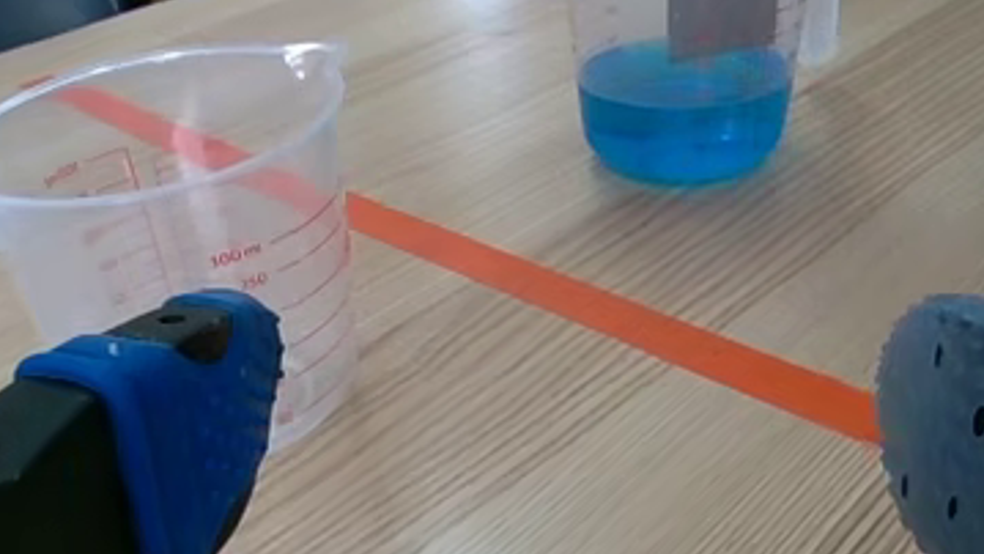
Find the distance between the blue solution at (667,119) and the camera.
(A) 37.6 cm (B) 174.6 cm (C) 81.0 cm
A
